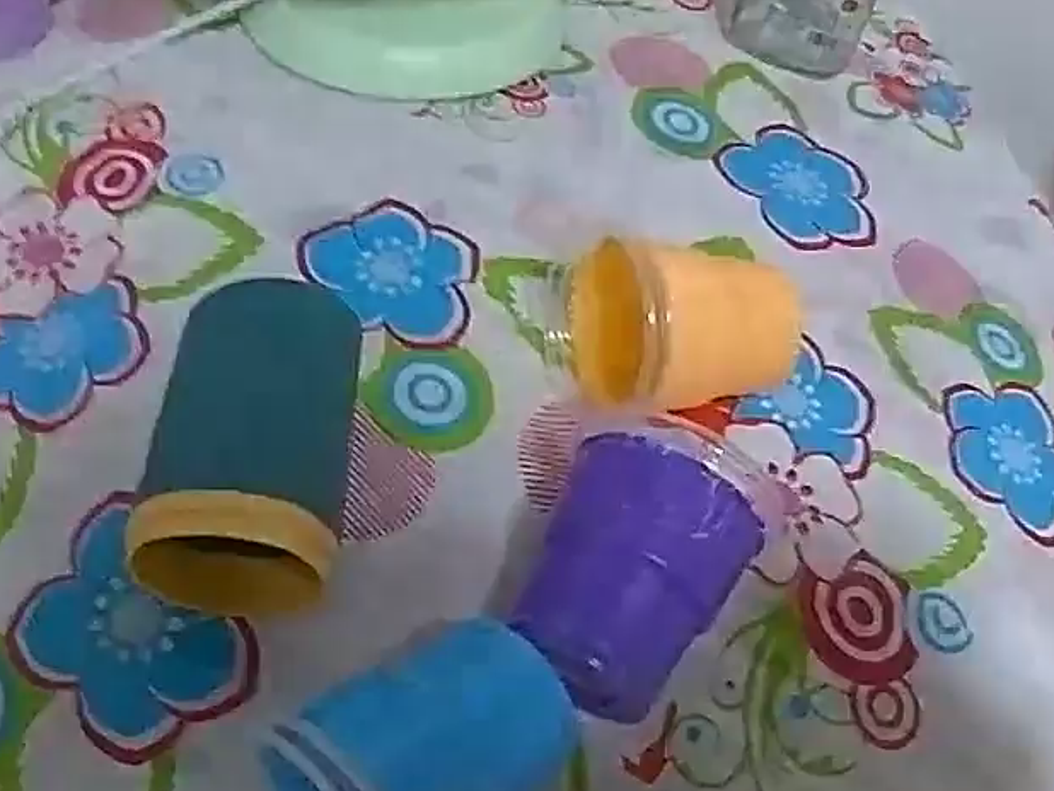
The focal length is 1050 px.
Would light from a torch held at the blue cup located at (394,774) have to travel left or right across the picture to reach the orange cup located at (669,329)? right
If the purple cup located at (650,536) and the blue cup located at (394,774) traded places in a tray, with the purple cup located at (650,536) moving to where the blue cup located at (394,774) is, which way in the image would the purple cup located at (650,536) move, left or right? left
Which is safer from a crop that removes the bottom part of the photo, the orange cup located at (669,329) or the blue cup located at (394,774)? the orange cup
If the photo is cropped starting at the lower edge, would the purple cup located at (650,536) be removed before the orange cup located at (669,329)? yes
